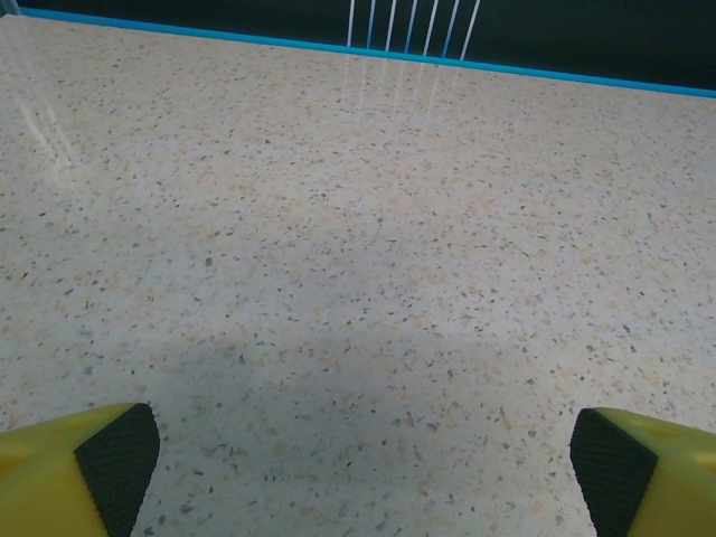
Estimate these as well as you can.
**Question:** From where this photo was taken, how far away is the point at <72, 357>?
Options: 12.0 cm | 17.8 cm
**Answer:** 17.8 cm

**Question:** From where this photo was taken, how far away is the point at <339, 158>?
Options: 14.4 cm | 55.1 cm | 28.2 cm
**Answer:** 28.2 cm

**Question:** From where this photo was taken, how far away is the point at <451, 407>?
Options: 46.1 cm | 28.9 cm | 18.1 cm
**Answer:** 18.1 cm

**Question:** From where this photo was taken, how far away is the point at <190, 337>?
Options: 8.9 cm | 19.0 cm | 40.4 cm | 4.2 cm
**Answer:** 19.0 cm

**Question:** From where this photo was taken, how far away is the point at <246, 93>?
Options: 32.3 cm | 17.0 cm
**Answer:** 32.3 cm

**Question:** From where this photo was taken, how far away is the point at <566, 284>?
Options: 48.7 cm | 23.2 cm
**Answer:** 23.2 cm

